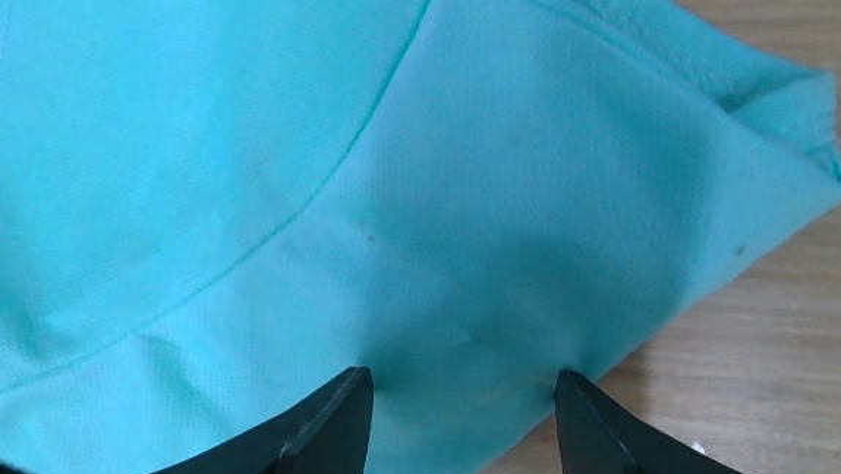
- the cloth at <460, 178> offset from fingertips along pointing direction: 3.6 cm
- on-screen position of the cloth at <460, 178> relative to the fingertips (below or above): above
